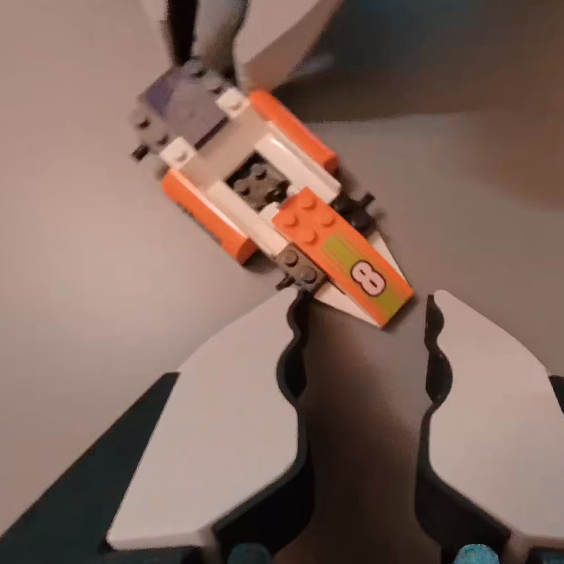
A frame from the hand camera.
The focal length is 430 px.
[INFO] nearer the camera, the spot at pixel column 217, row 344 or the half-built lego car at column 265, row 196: The spot at pixel column 217, row 344.
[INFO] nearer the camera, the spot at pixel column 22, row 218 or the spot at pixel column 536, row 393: The spot at pixel column 536, row 393.
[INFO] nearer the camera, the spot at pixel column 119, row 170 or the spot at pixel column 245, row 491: The spot at pixel column 245, row 491.
